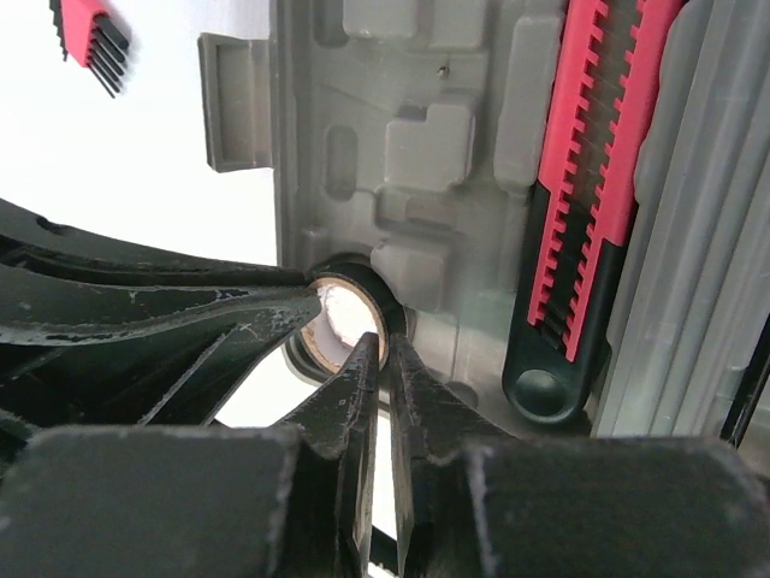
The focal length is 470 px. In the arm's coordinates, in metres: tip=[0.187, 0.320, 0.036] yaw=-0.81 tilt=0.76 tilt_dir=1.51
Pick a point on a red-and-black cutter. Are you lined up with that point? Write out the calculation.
Red-and-black cutter: at (605, 87)
Where the gripper would land, going straight down: (396, 332)
Offset right in the image ≈ 0.052 m
Offset up in the image ≈ 0.075 m
Image right, in the arm's axes = (cos(yaw), sin(yaw)) = (cos(-0.81), sin(-0.81)) = (0.689, -0.724)
Image up, in the arm's axes = (-sin(yaw), cos(yaw)) = (0.724, 0.689)
Move = offset right × image right + offset up × image up = 0.052 × (0.689, -0.724) + 0.075 × (0.724, 0.689) = (0.090, 0.014) m
New position = tip + move = (0.187, 0.320) + (0.090, 0.014) = (0.277, 0.334) m
Length of the move = √(0.090² + 0.014²) = 0.091 m
Lined up (within 0.02 m)? 0.091 ≥ 0.02, so no
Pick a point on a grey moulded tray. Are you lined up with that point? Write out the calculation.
Grey moulded tray: at (404, 107)
Where the gripper would land, going straight down: (396, 332)
Offset right in the image ≈ -0.005 m
Offset up in the image ≈ 0.070 m
Image right, in the arm's axes = (cos(yaw), sin(yaw)) = (cos(-0.81), sin(-0.81)) = (0.689, -0.724)
Image up, in the arm's axes = (-sin(yaw), cos(yaw)) = (0.724, 0.689)
Move = offset right × image right + offset up × image up = -0.005 × (0.689, -0.724) + 0.070 × (0.724, 0.689) = (0.047, 0.052) m
New position = tip + move = (0.187, 0.320) + (0.047, 0.052) = (0.234, 0.372) m
Length of the move = √(0.047² + 0.052²) = 0.070 m
Lined up (within 0.02 m)? 0.070 ≥ 0.02, so no
